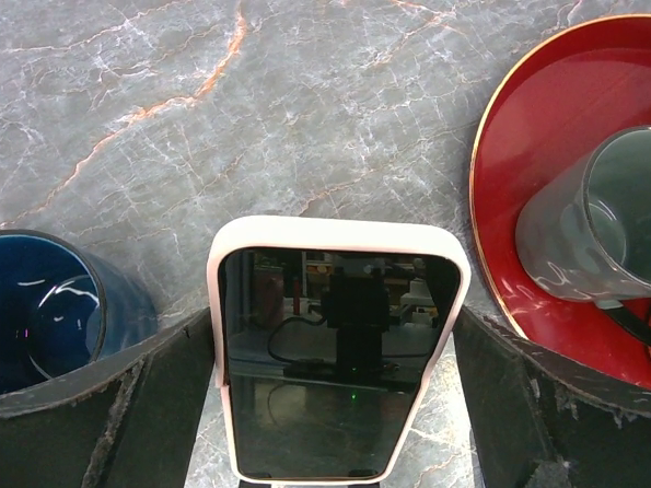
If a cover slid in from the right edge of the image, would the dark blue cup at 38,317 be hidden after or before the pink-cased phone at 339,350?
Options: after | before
after
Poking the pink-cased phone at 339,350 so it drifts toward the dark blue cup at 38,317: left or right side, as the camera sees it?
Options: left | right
right
